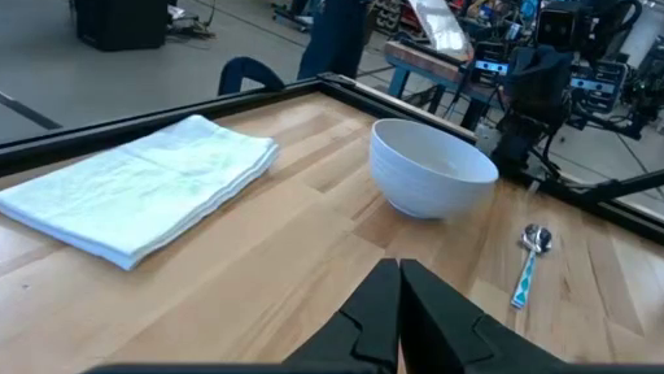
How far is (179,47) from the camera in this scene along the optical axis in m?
3.89

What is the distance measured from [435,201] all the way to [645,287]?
0.31 m

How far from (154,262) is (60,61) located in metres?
3.13

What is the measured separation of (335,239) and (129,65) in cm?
323.3

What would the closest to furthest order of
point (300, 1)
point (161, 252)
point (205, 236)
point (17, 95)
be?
point (161, 252) → point (205, 236) → point (17, 95) → point (300, 1)

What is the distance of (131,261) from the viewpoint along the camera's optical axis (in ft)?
0.97

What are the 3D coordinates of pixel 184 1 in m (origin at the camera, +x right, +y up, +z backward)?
(-1.540, 1.945, -4.658)

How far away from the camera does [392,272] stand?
0.310 ft

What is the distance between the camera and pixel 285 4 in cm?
536.6

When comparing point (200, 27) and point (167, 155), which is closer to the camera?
point (167, 155)

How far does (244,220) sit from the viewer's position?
0.38 meters

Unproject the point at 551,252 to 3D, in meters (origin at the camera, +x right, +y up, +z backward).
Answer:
(0.275, -0.082, -0.498)

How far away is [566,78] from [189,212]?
17.37 inches

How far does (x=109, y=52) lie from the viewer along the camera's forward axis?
3248 millimetres

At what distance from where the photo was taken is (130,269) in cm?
29.7

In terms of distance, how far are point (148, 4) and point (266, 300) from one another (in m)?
3.67

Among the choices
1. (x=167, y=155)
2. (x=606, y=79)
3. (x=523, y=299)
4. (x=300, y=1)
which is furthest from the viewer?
(x=300, y=1)

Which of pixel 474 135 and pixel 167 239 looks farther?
pixel 474 135

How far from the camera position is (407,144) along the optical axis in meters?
0.52

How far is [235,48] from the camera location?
14.138ft

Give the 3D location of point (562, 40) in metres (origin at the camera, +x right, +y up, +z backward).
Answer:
(0.285, 0.180, -0.503)

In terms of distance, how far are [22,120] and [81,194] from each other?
7.276ft

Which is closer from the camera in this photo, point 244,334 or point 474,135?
point 244,334
